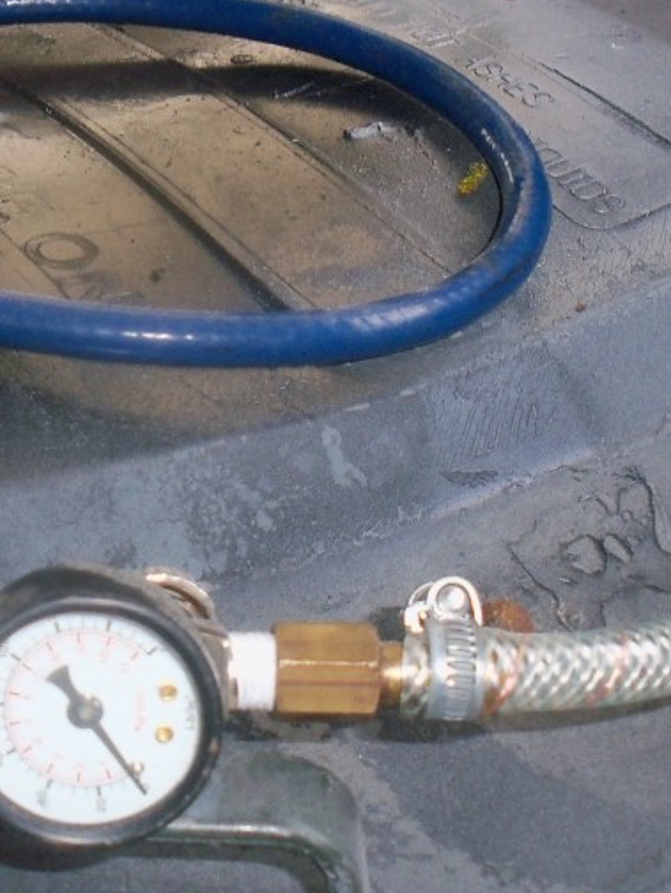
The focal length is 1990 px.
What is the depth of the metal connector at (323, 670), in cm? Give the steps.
Opposite edges: (277, 670), (383, 670)
True size ≈ 1.9 cm
Size in pixels = 383 - 277 = 106 px
Distance from the camera = focal length * true size / size in pixels = 1990 * 1.9 / 106 = 35.7 cm
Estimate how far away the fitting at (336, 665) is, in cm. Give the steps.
Opposite edges: (276, 671), (383, 670)
True size ≈ 1.9 cm
Size in pixels = sqrt((383 - 276)^2 + (671 - 670)^2) = 107 px
Distance from the camera = focal length * true size / size in pixels = 1990 * 1.9 / 107 = 35.3 cm
